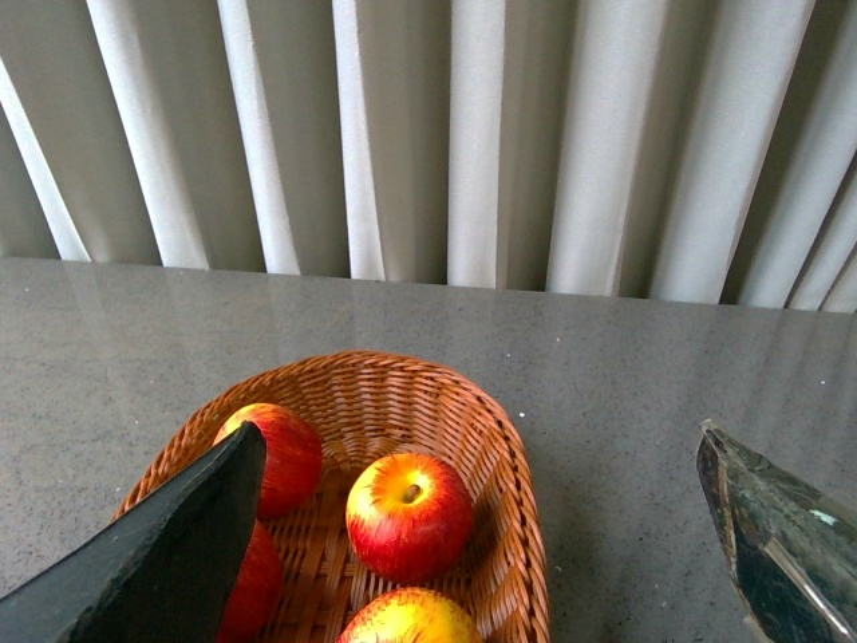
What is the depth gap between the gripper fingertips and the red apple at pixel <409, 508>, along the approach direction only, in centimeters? Roughly 12.6 cm
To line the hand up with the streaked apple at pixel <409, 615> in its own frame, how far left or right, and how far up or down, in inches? 0.7 in left; 6.0 in down
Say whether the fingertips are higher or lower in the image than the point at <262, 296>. Lower
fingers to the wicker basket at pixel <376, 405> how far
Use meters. Roughly 0.340 m
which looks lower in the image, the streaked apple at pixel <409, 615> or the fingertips The streaked apple at pixel <409, 615>
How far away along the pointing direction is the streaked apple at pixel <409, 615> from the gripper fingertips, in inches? Roughly 2.3 in
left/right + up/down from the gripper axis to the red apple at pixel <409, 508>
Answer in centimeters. 1.9 cm left; 16.0 cm down
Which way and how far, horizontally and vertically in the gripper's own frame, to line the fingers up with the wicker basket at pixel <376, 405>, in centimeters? 5.0 cm left; 20.2 cm down
